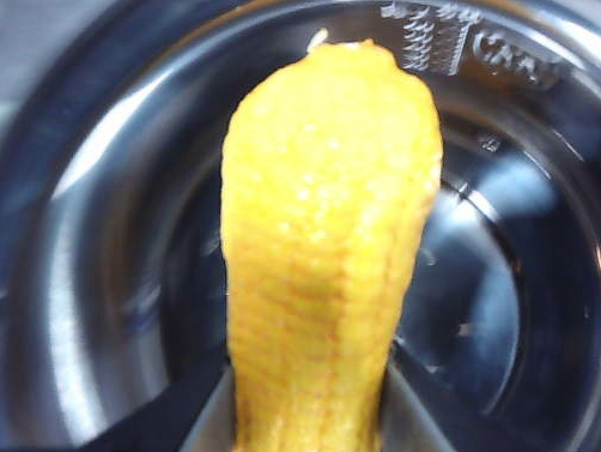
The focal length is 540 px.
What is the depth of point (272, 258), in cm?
9.6
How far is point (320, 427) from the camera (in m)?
0.107
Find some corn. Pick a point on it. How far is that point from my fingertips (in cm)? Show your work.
Where the fingertips would meet: pixel (319, 376), depth: about 12.3 cm
Corn: pixel (333, 143), depth: about 9.1 cm
Ahead = object depth - fingertip depth = 9.1 - 12.3 = -3.2 cm
Right of the fingertips: about 0.2 cm
Down from the fingertips: about -4.7 cm
Total distance = sqrt(ahead^2 + right^2 + down^2) = sqrt((-3.2)^2 + 0.2^2 + (-4.7)^2) = 5.7 cm
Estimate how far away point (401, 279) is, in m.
0.105
